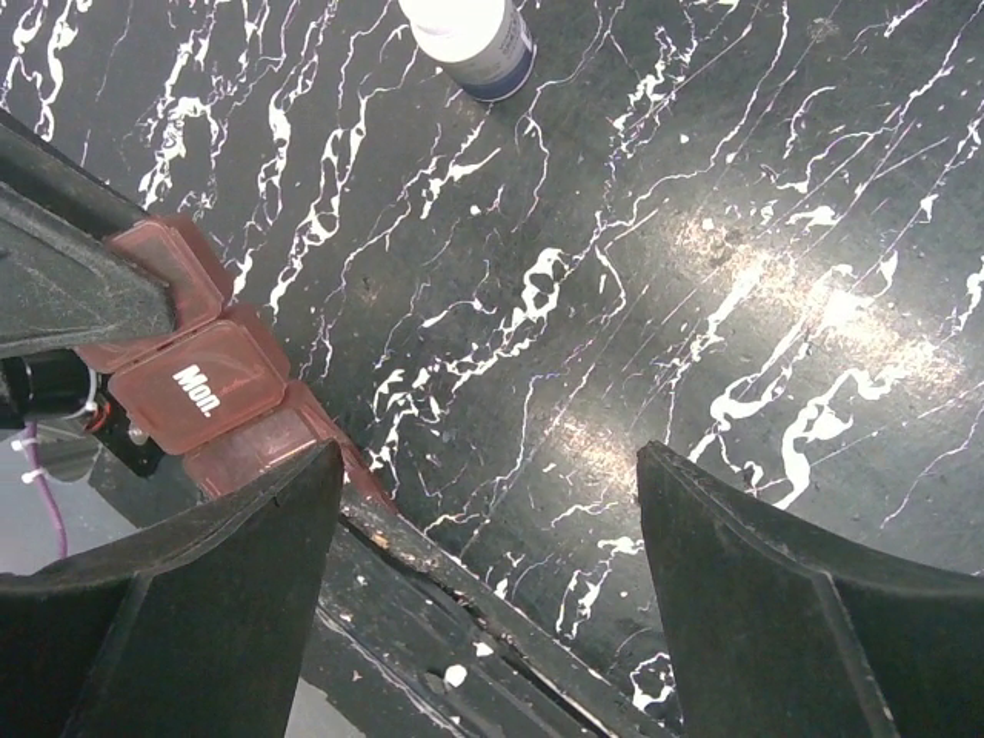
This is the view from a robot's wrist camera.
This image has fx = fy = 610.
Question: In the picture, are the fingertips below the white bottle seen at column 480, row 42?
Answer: Yes.

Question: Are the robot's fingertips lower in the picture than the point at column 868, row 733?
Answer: No.

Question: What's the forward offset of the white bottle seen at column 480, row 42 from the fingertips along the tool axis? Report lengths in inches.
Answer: I'd say 9.3in.

